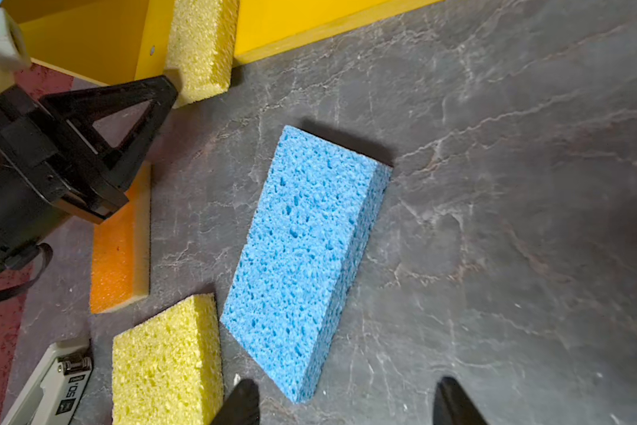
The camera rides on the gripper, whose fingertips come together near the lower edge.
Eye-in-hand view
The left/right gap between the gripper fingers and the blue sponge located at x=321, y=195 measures 11 mm to the left.
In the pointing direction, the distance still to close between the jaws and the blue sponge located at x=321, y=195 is 121 mm.
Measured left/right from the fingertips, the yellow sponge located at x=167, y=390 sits 114 mm to the left.
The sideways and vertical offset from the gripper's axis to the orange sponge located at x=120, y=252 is 185 mm to the left and 114 mm down.
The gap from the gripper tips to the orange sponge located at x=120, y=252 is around 302 mm.
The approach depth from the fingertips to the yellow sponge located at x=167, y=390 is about 113 mm.
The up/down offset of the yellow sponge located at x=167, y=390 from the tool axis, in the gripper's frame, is 147 mm down.
